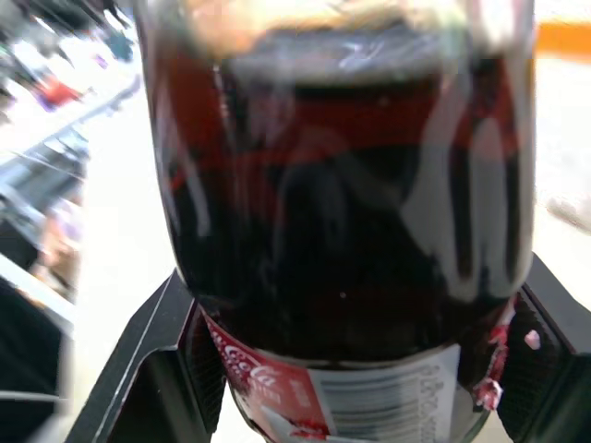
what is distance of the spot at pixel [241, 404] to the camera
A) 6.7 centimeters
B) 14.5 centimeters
A

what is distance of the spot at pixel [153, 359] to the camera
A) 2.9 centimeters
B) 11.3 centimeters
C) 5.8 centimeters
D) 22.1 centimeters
C

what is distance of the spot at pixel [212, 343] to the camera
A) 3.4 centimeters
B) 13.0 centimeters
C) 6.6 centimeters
C

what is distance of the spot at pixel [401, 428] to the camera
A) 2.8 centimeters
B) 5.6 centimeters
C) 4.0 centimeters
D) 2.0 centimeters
B

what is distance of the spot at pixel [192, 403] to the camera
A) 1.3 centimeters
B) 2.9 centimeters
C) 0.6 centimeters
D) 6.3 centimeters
D

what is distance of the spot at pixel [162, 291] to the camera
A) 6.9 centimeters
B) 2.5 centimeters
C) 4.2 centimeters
A

